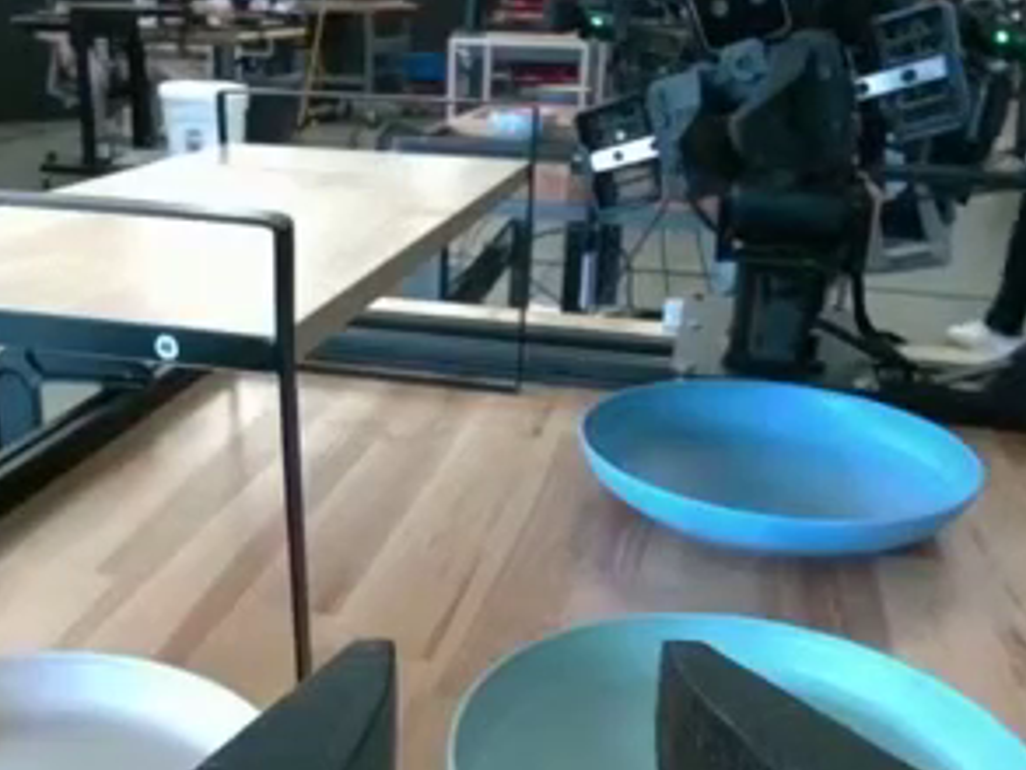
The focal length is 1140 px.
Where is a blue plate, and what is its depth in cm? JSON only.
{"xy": [775, 467], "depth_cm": 62.4}
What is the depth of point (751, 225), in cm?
67.8
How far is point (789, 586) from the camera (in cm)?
50.4
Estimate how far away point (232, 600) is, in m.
0.485
